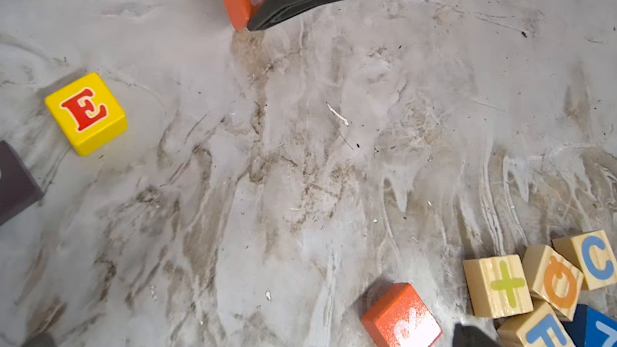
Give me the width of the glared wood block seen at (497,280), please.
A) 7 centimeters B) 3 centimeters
B)

